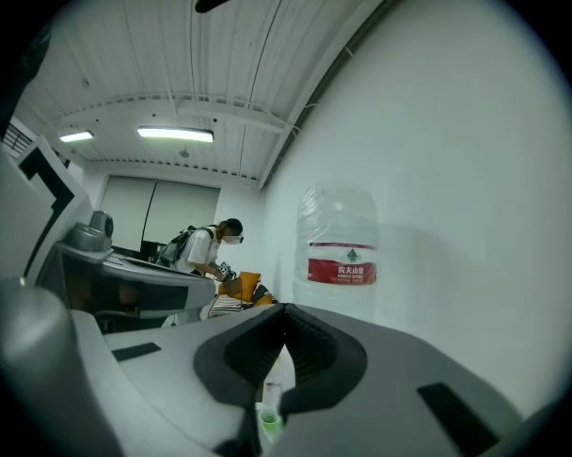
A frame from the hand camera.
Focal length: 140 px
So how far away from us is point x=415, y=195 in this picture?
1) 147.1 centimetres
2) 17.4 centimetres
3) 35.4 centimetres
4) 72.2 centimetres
3) 35.4 centimetres
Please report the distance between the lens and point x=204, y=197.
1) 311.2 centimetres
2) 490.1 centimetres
1) 311.2 centimetres
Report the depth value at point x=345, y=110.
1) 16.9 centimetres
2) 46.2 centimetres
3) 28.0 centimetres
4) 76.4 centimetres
4) 76.4 centimetres
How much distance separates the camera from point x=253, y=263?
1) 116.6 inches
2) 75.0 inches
1) 116.6 inches
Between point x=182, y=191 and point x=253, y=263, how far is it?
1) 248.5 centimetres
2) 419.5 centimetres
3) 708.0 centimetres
1) 248.5 centimetres
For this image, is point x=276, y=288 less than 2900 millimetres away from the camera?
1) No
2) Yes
2) Yes
